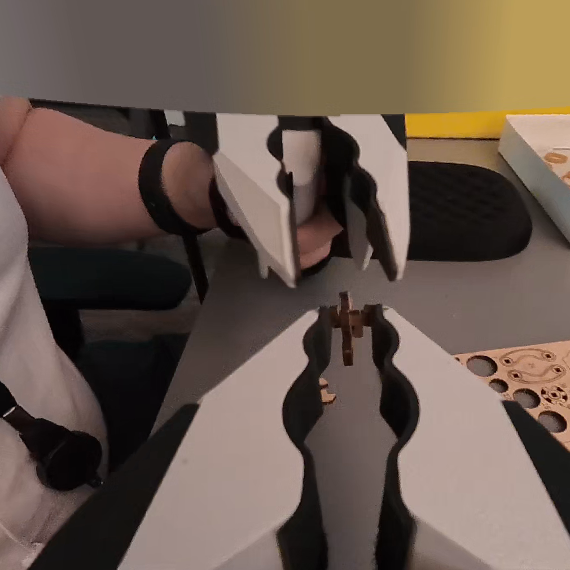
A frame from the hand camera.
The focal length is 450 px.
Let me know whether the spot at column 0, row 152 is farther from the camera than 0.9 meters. No.
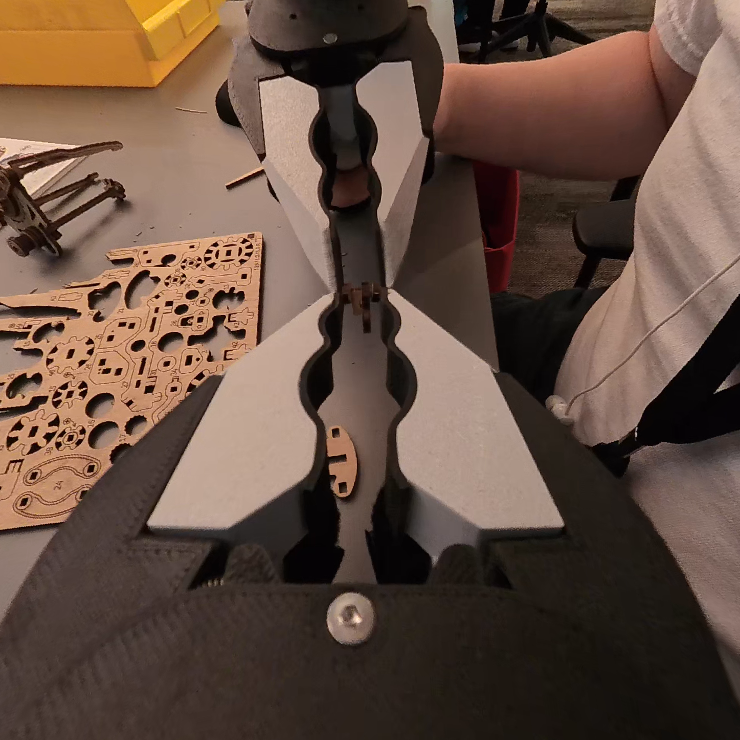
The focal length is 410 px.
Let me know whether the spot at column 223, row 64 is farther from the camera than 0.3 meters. Yes.
